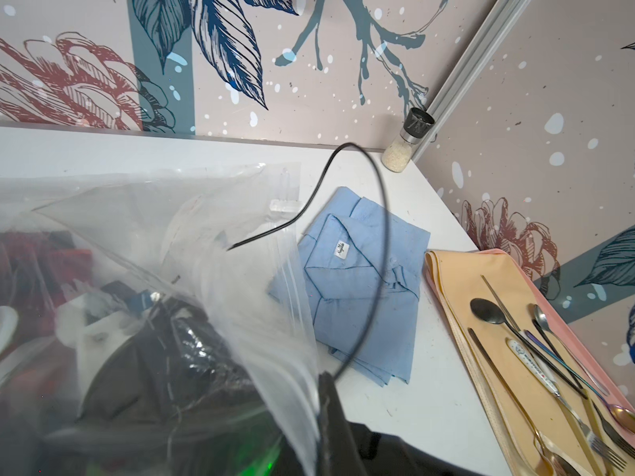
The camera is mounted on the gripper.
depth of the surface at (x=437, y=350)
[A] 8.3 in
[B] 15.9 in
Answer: B
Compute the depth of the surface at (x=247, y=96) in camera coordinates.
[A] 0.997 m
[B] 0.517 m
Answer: B
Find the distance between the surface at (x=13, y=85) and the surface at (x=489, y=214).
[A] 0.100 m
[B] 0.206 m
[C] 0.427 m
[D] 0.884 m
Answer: D
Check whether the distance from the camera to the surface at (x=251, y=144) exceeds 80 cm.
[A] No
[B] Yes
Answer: A
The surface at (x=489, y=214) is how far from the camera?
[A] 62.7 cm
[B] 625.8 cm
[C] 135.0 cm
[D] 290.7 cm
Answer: A
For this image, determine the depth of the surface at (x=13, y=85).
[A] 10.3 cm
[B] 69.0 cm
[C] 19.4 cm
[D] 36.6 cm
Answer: D
